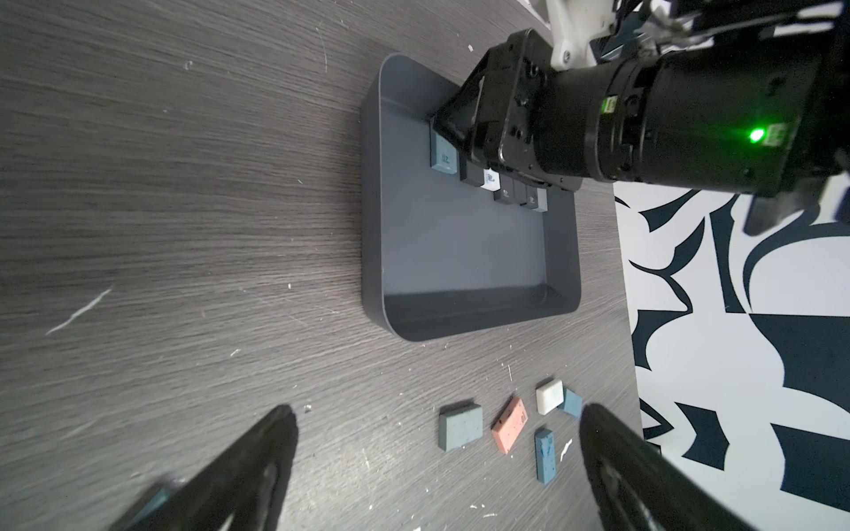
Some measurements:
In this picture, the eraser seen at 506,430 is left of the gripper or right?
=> right
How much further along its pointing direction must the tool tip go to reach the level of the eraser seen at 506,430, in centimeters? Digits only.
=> 12.6
